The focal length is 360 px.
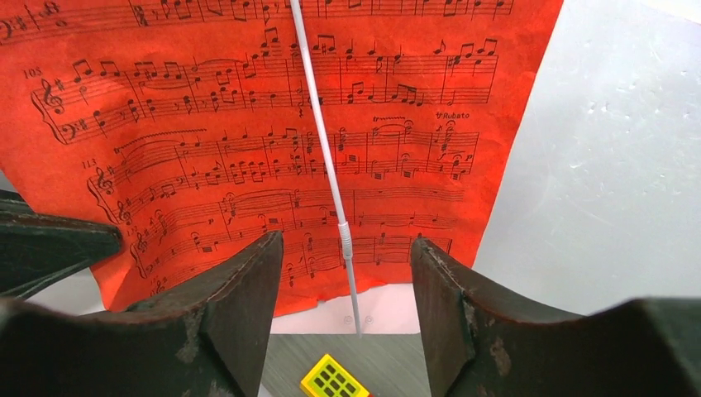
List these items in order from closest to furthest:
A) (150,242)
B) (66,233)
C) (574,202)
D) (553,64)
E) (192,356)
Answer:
(192,356)
(66,233)
(150,242)
(553,64)
(574,202)

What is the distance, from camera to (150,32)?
12.3 cm

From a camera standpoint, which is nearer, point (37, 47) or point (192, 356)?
point (192, 356)

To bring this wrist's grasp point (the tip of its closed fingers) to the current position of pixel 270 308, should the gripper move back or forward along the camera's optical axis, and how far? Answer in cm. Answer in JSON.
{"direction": "back", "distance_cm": 2.9}

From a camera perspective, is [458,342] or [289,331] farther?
[289,331]

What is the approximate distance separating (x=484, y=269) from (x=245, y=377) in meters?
0.69

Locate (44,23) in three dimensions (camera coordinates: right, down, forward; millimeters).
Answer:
(-99, -56, 114)

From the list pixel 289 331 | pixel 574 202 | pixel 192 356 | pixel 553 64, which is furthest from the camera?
pixel 574 202

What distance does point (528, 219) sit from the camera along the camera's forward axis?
59.8cm

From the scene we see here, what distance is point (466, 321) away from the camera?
0.236 feet

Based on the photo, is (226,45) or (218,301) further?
(226,45)

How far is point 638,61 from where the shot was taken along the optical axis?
0.41 metres

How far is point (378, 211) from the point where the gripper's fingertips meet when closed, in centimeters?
4.6

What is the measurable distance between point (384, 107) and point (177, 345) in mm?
119

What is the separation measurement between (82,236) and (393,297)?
172 mm

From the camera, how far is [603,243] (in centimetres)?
52.9

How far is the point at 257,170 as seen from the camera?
16.6cm

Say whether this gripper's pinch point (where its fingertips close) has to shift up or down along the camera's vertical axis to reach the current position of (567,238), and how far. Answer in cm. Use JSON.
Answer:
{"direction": "down", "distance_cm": 4.5}

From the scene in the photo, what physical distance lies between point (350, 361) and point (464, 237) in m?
0.53

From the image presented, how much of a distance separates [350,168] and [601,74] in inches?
17.17

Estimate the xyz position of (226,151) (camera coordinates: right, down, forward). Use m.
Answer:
(-0.055, -0.021, 0.157)

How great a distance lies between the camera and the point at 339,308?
230 millimetres

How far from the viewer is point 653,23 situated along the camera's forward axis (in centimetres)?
39.0

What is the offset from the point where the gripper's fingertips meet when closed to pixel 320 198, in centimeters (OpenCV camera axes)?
(-1.3, -1.8, 3.3)

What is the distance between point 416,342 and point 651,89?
0.54m

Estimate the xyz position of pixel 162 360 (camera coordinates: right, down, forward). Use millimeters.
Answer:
(-29, 25, 55)

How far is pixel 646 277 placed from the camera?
509mm
